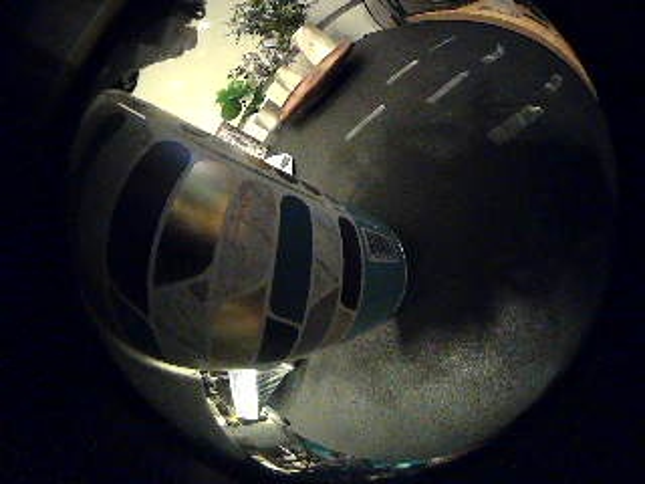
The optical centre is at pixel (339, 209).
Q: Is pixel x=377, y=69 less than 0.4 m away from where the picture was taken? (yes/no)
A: Yes
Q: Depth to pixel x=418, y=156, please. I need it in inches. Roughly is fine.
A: 3 in
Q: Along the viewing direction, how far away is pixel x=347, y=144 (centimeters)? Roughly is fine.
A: 14 cm
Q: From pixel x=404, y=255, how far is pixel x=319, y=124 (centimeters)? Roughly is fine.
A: 22 cm
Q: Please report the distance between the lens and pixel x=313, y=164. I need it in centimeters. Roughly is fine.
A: 18 cm
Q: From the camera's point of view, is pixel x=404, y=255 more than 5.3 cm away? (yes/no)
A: Yes
